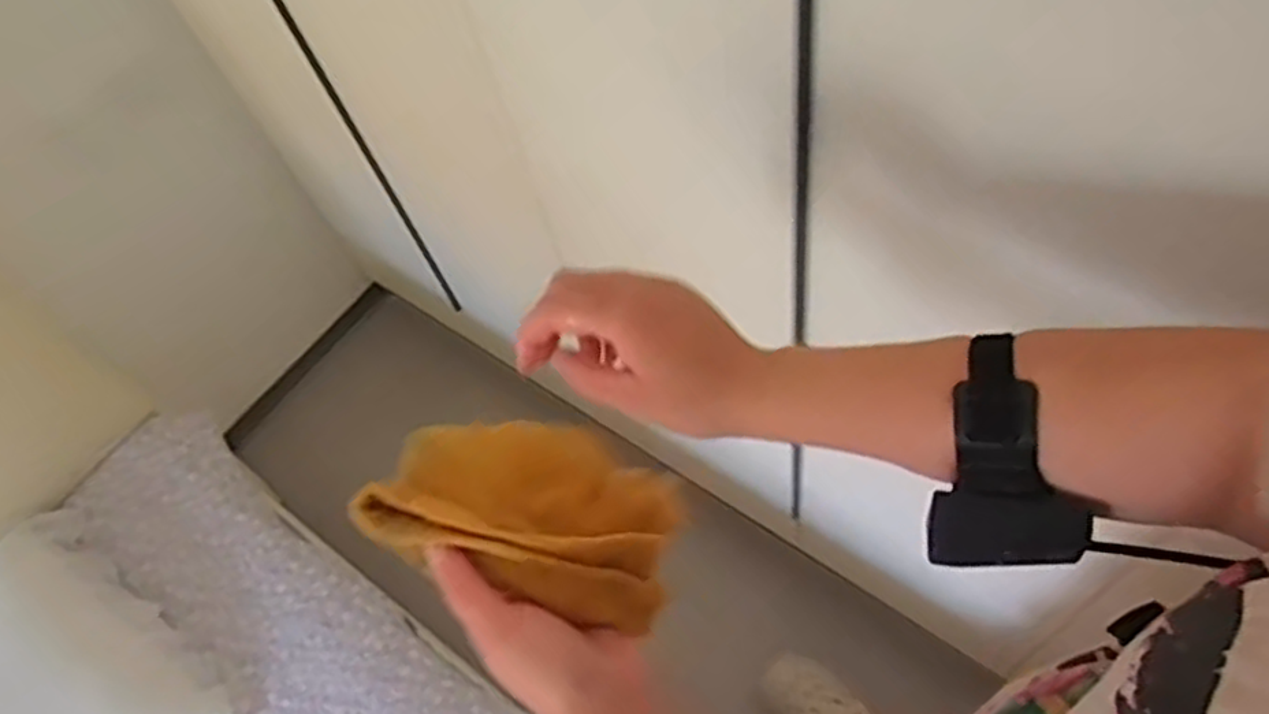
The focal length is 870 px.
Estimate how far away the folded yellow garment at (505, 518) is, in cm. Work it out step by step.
Endpoints: (361, 487), (665, 598)
Actual size ≈ 18.4 cm
Size in the image = √((665 − 361)² + (598 − 487)²) = 324 px
Distance = focal length × actual size / size in the image = 870 × 18.4 / 324 = 49.4 cm
